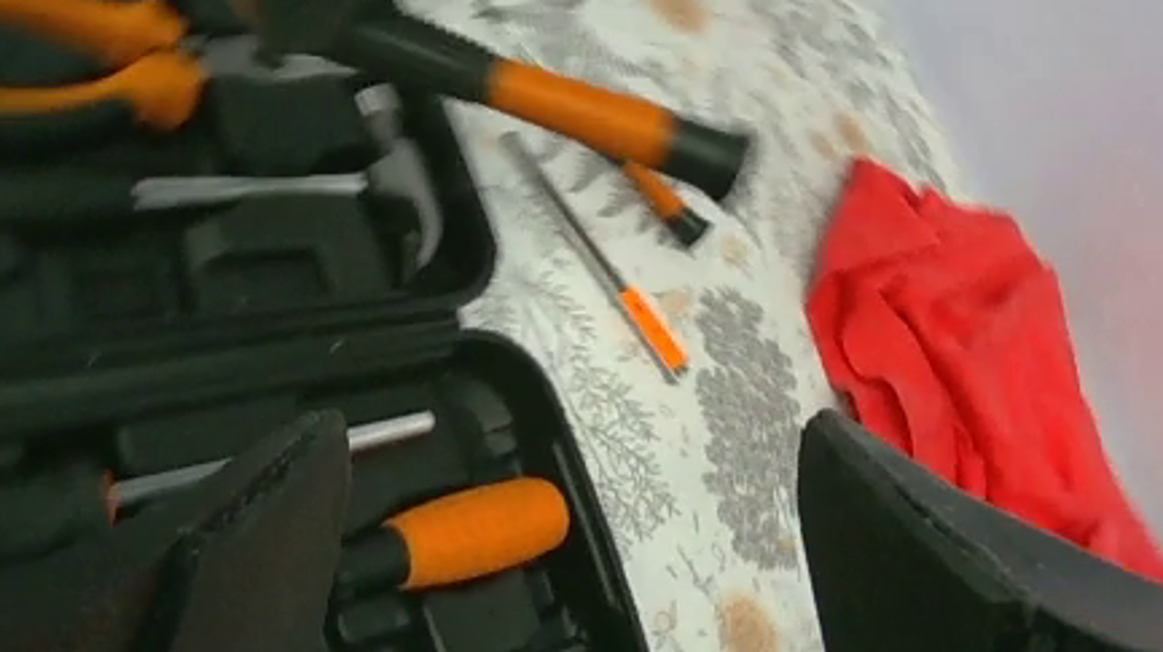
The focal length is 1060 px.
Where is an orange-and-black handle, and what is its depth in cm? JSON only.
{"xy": [466, 535], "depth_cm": 31.0}
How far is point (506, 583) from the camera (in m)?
0.321
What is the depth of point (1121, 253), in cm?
64.5
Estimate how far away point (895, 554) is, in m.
0.105
